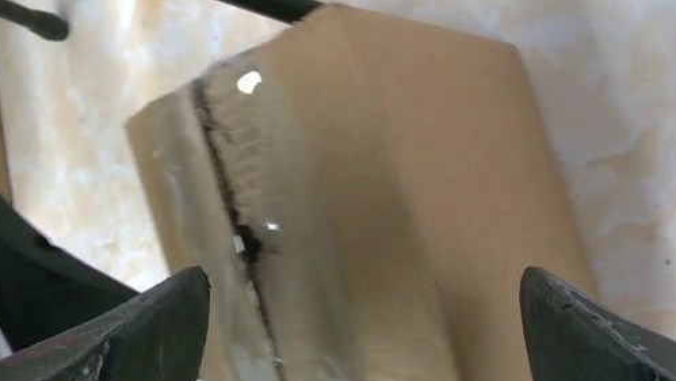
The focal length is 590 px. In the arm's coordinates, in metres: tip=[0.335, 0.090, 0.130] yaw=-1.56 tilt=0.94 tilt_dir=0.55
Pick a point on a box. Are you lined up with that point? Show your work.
Box: at (434, 179)
Spot straight below the gripper: (365, 278)
Offset right in the image ≈ 0.011 m
Offset up in the image ≈ 0.025 m
Image right, in the arm's axes = (cos(yaw), sin(yaw)) = (cos(-1.56), sin(-1.56)) = (0.011, -1.000)
Image up, in the arm's axes = (-sin(yaw), cos(yaw)) = (1.000, 0.011)
Move = offset right × image right + offset up × image up = 0.011 × (0.011, -1.000) + 0.025 × (1.000, 0.011) = (0.025, -0.011) m
New position = tip + move = (0.335, 0.090) + (0.025, -0.011) = (0.360, 0.079) m
Distance to move = √(0.025² + (-0.011)²) = 0.027 m
Lined up (within 0.02 m)? 0.027 ≥ 0.02, so no
